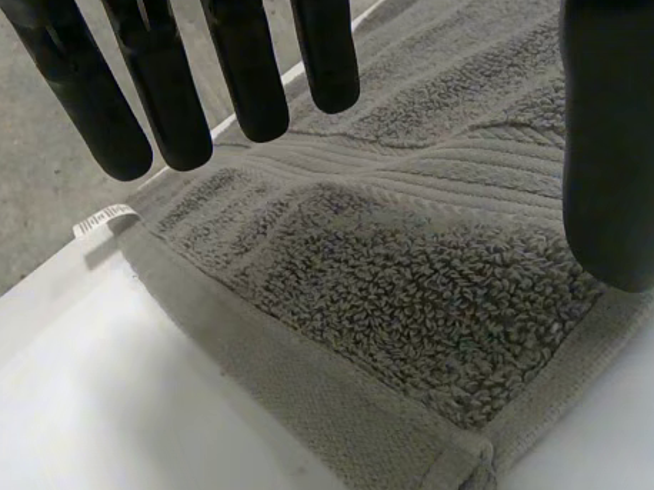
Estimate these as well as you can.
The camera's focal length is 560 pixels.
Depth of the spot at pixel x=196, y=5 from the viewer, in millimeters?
Around 504 millimeters.
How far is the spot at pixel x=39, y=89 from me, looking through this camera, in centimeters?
Close to 42.9 centimeters.
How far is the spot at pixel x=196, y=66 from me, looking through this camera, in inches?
Roughly 20.1 inches from the viewpoint.
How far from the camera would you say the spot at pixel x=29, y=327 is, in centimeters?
Close to 31.2 centimeters.
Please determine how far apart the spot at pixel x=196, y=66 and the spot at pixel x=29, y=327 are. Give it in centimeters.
~29.5 centimeters
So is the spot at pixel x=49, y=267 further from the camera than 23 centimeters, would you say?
Yep.
